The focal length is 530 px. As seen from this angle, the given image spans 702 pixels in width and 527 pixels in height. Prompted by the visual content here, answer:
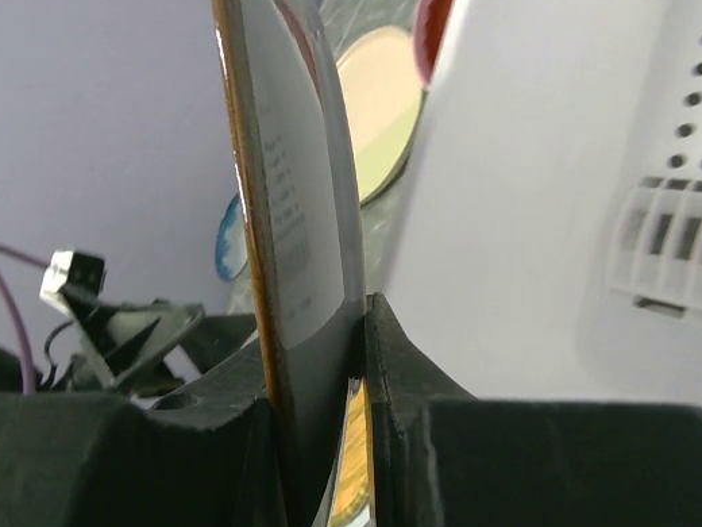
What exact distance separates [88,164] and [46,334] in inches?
8.90

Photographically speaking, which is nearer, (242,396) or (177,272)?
(242,396)

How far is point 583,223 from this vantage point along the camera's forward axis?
1.040 ft

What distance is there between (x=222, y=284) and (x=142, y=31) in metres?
0.364

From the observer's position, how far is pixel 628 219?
30.9 cm

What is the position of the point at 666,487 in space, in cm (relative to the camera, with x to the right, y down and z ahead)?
(1.8, 1.3, 3.1)

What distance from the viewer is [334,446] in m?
0.109

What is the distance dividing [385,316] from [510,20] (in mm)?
214

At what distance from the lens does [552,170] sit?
0.299 metres

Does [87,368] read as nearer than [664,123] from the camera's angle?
No

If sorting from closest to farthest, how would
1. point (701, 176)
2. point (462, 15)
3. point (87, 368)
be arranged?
point (462, 15)
point (701, 176)
point (87, 368)

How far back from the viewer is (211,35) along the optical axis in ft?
2.353

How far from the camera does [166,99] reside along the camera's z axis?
70.5 cm

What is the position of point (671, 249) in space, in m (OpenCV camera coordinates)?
(0.176, -0.008, 0.287)

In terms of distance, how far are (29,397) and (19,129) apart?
71.7 cm

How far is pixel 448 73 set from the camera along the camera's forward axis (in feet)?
0.836

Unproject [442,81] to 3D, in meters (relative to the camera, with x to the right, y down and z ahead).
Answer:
(0.045, -0.089, 0.255)

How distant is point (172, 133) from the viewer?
28.29 inches

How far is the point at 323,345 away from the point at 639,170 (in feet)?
0.928

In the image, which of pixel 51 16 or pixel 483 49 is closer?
pixel 483 49

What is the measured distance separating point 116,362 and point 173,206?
0.381 meters

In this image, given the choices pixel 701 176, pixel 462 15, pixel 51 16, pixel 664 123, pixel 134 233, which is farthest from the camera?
pixel 134 233

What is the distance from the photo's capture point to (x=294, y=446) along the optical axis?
0.084 metres
